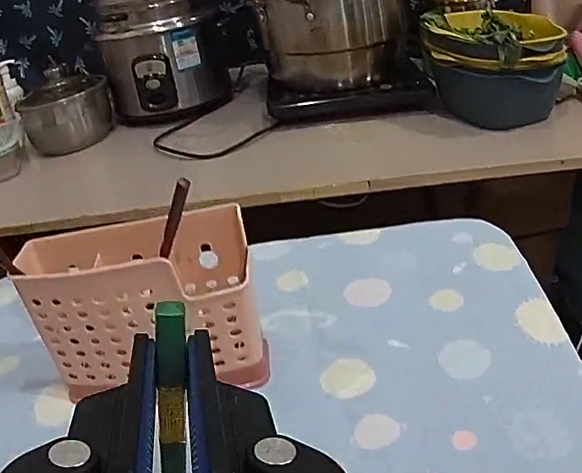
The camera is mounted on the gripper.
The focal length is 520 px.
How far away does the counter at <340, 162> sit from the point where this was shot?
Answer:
71.8 cm
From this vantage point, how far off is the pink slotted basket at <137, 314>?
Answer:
38.1 cm
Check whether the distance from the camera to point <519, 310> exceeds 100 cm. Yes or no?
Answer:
no
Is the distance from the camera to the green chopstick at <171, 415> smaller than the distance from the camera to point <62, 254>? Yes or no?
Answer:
yes
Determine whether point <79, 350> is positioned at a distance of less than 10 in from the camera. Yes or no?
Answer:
no
